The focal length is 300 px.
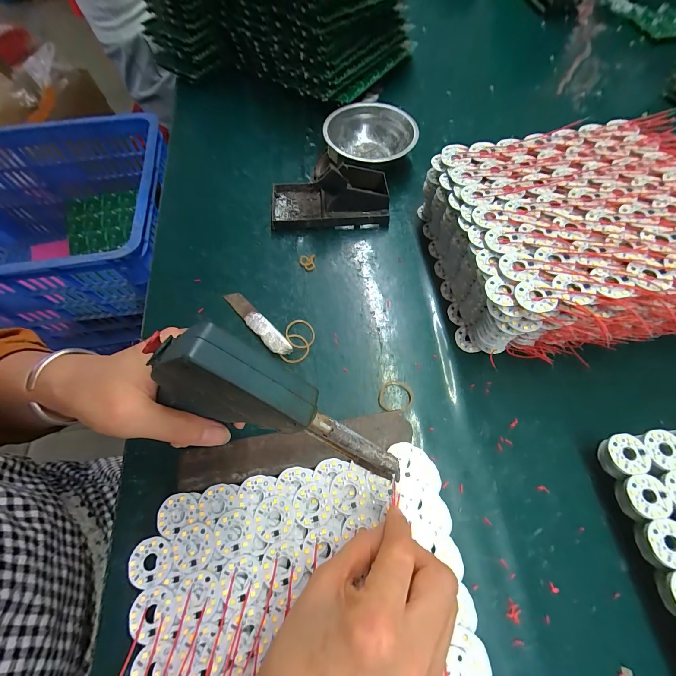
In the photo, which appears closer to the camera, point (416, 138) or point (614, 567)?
point (614, 567)

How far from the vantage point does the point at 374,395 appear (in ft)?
0.98

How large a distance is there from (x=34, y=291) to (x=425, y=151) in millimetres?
732

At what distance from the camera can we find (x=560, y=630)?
22.3 centimetres

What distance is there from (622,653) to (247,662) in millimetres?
268

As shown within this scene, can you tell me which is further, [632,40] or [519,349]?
[632,40]

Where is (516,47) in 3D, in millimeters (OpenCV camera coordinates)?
(403, -659, 677)

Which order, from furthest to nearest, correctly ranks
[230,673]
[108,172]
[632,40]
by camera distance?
[108,172]
[632,40]
[230,673]

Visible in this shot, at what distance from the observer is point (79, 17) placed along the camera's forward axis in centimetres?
115.0

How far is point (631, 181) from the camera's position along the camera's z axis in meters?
0.29

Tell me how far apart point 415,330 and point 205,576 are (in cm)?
27.9

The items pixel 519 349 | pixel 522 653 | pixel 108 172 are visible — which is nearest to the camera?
pixel 522 653

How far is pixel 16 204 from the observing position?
2.478 ft

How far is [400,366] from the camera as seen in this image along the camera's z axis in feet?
1.01

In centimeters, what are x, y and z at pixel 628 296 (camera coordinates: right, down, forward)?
(22.9, -3.3, 23.5)

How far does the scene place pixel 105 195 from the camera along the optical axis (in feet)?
2.40

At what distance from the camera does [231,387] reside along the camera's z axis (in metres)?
0.16

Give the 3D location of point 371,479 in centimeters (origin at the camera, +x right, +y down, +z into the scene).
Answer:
(2.7, 11.6, 24.6)

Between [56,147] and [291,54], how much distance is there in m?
0.59

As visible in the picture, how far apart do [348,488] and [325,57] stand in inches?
22.00

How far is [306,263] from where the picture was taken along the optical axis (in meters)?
0.36

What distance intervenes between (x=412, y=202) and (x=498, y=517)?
367mm
